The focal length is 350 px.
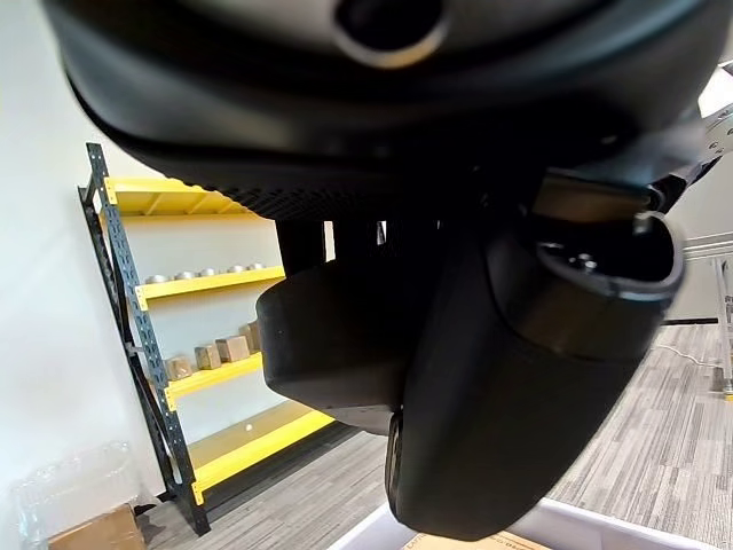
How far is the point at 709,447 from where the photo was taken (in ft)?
3.79

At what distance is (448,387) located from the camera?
71 mm

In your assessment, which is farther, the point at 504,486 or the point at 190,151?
the point at 504,486

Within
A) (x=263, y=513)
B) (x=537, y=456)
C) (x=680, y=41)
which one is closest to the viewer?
(x=680, y=41)

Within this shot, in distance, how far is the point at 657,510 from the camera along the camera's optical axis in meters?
0.95

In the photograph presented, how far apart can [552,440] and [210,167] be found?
0.08 meters

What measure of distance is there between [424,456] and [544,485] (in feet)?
0.09

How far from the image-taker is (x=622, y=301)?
0.169 feet

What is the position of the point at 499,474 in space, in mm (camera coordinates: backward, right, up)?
(-78, 26, -41)

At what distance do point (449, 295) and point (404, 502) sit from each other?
0.204 feet

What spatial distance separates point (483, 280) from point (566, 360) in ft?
0.06

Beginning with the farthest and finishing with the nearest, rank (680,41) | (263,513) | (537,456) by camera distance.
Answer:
(263,513)
(537,456)
(680,41)

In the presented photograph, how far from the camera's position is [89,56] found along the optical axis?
0.158ft

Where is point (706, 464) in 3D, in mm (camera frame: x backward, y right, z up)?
(-1081, 1024, -550)

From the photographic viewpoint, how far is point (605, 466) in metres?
1.15

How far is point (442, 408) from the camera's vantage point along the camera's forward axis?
0.07m

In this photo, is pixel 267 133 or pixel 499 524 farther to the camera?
pixel 499 524

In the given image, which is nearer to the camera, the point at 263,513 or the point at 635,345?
the point at 635,345

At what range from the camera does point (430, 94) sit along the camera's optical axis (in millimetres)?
51

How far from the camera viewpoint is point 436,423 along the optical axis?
76 millimetres

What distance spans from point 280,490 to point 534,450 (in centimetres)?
152.7

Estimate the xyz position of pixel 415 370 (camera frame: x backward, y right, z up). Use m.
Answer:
(-0.081, 0.008, -0.019)

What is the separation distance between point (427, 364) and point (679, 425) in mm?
1727
